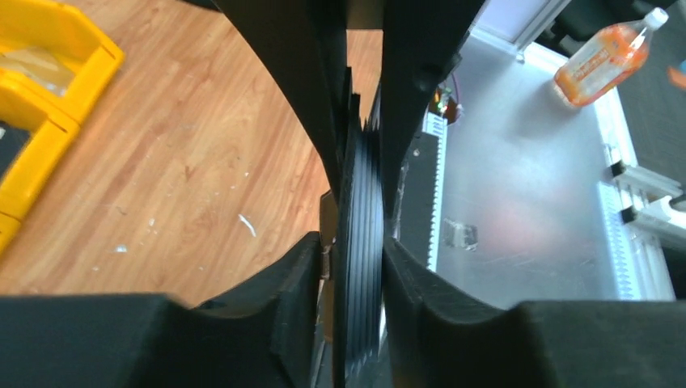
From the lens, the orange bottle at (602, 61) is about six hundred seventy-nine millimetres away.
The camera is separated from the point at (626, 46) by six hundred forty-eight millimetres.
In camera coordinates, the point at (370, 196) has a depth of one hundred twenty-three millimetres.
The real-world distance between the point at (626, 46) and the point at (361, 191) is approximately seven hundred ninety-one millimetres.
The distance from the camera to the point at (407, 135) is one hundred twelve millimetres.
